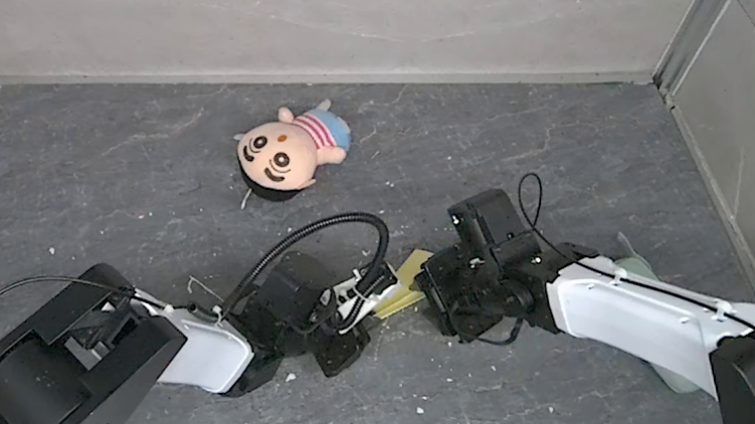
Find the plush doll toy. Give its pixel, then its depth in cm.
(280, 158), 102.4 cm
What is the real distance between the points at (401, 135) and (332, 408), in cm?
45.4
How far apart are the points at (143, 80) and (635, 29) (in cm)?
82.5
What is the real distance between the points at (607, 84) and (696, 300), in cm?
76.9
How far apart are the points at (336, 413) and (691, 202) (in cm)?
62.8
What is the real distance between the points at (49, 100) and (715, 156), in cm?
108.1
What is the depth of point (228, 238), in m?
1.03
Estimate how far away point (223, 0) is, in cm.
116.4
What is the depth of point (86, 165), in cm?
111.7
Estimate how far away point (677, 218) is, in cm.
106.7
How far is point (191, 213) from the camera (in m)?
1.07
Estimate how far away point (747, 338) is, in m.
0.48
